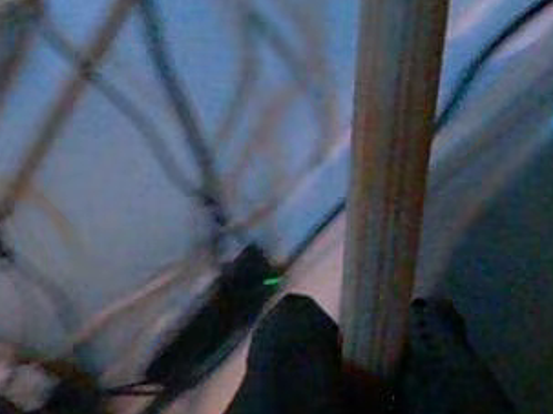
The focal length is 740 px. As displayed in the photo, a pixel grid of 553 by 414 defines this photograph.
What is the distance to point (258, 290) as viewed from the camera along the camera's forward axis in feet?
1.665

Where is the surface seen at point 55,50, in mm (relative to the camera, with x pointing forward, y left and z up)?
(478, 139, 98)

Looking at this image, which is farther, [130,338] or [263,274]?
[130,338]

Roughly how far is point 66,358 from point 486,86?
1.555 ft

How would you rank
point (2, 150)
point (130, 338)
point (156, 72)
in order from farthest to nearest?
point (130, 338) > point (2, 150) > point (156, 72)

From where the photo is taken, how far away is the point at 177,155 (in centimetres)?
50.3

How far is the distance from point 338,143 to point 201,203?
0.112 metres

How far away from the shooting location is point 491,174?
1.089 ft

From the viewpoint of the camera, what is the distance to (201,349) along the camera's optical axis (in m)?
0.523

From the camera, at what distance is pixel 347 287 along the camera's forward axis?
83 millimetres

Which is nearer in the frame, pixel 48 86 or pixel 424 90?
pixel 424 90

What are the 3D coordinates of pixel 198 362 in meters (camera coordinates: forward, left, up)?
(0.523, 0.056, -0.112)

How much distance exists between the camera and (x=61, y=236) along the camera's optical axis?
0.591 metres

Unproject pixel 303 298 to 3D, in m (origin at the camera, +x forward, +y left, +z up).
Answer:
(0.095, -0.004, -0.012)

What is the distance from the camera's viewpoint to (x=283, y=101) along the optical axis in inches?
18.24

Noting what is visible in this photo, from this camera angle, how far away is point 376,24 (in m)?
0.076

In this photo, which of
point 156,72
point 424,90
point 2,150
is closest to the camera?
point 424,90

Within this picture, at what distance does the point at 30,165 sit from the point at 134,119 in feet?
0.349

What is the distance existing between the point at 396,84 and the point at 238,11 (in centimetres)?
37.0

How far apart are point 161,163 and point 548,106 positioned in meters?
0.273

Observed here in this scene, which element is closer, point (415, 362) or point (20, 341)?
point (415, 362)

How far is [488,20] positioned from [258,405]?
367 millimetres

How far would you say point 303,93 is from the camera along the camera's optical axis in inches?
18.04
